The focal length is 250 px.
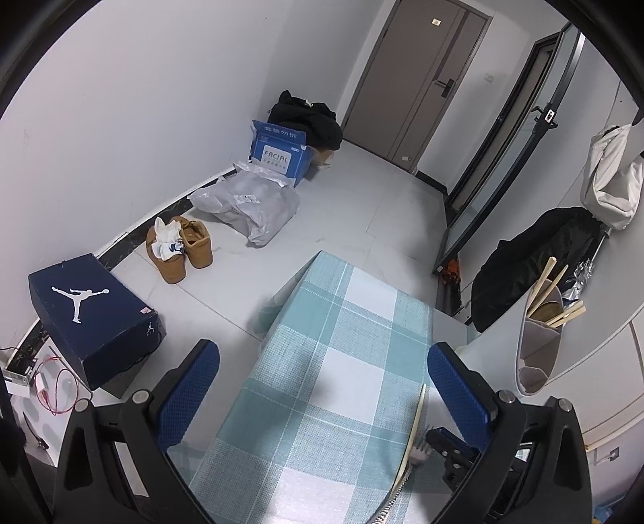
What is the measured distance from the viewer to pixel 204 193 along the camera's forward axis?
0.781m

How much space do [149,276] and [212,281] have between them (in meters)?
0.226

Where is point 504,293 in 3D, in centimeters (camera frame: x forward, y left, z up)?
(51.5, -47.9, -4.7)

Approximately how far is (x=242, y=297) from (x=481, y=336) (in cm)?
67.4

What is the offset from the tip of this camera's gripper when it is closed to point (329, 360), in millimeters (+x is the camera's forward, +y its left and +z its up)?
(129, -10, -57)

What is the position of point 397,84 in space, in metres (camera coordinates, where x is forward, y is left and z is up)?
(1.730, -0.716, 1.773)

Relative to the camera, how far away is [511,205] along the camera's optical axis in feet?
2.812

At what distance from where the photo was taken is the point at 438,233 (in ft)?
5.046

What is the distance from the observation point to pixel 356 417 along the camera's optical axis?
22.5 centimetres

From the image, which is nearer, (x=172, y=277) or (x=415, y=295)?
(x=172, y=277)

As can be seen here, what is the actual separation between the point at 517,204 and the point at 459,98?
154.6 centimetres

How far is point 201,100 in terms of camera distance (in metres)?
0.638

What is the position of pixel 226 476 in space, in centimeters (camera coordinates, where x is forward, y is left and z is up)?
(14.9, 8.1, -17.2)

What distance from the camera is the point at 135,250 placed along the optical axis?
71.1 centimetres

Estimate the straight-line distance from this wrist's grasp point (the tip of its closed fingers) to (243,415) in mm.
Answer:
131

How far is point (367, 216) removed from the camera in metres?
1.344

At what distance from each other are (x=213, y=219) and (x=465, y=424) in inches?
41.08

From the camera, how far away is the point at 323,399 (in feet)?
0.748

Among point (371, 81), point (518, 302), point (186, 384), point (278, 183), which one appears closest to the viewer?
point (186, 384)

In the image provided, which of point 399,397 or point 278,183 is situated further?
point 278,183

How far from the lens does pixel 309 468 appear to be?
0.178 m

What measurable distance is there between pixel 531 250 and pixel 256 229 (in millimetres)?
878

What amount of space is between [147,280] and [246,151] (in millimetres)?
815

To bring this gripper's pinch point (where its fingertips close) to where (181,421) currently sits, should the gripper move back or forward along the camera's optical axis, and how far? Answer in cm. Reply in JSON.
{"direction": "back", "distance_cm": 6.5}

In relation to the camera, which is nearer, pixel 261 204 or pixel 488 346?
pixel 488 346

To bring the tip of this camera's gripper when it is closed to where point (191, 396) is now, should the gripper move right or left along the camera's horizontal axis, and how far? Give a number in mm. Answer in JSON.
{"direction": "left", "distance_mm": 48}

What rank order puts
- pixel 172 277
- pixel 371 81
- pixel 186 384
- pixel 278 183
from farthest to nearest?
pixel 371 81 → pixel 278 183 → pixel 172 277 → pixel 186 384
